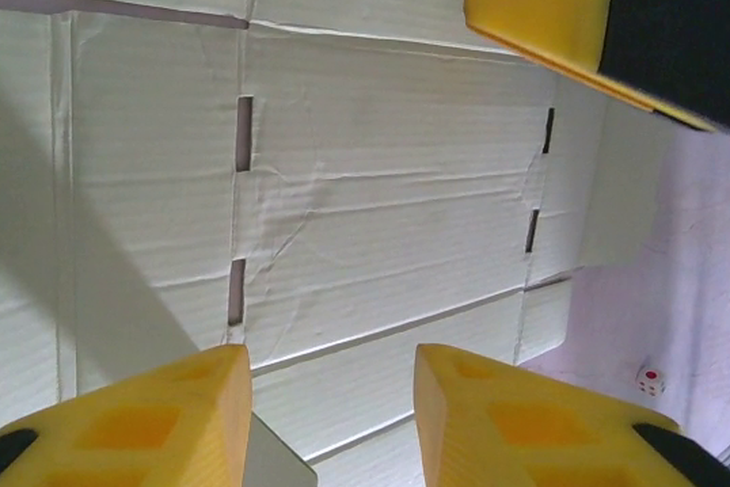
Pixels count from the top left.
Seen from the wrist camera, the paper box at x=375, y=197 is offset from the fingertips by 15 mm to the right.
The approach depth from the fingertips to the paper box at x=375, y=197 is about 88 mm.
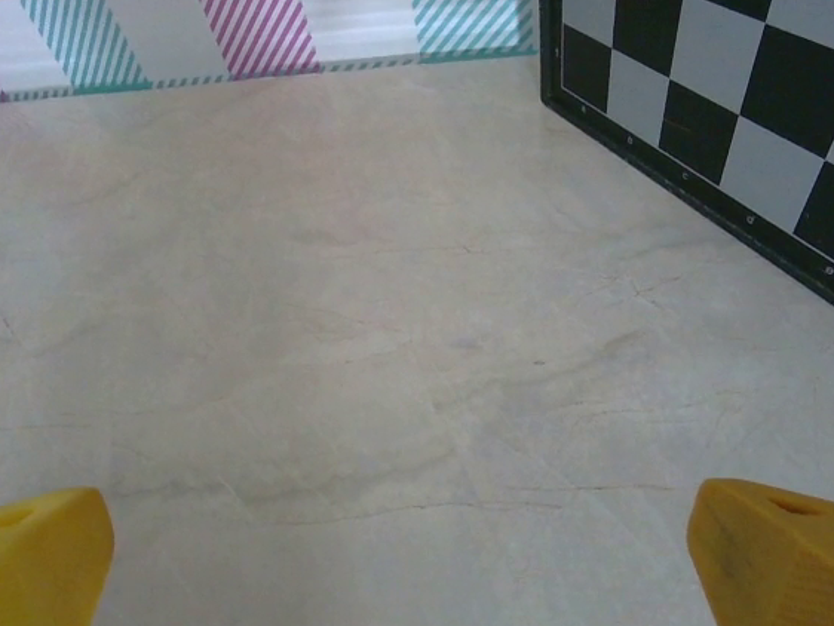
Seen from the wrist camera, the checkerboard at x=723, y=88 is offset from the fingertips by 142 mm to the right.
The approach depth from the fingertips to the checkerboard is about 196 mm.
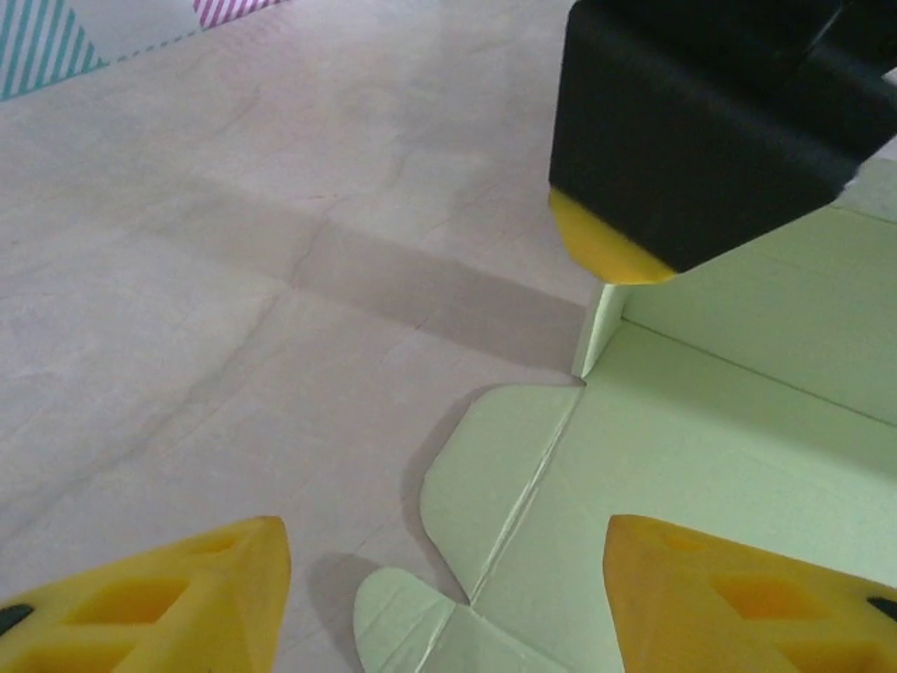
Seen from the wrist camera, the paper box at x=659, y=449 is offset from the fingertips by 86 mm to the right.
The approach depth from the fingertips to the paper box at x=659, y=449 is about 107 mm.
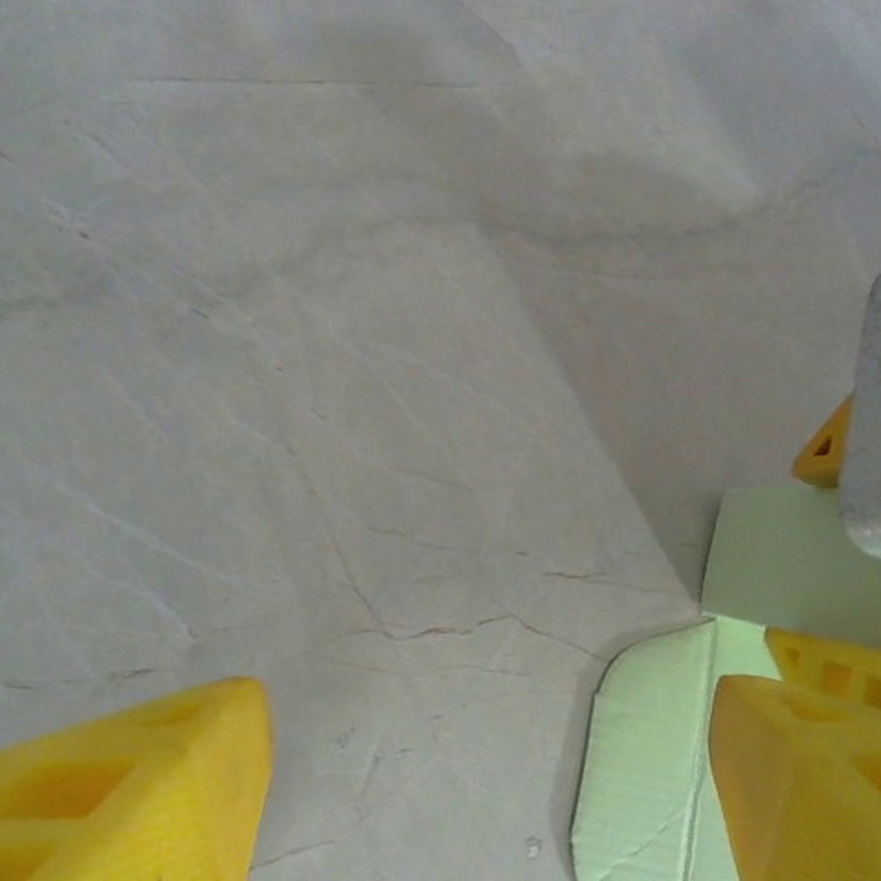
Seen from the wrist camera, the paper box at x=641, y=782 is offset from the fingertips by 45 mm to the right.
The approach depth from the fingertips to the paper box at x=641, y=782 is about 74 mm.
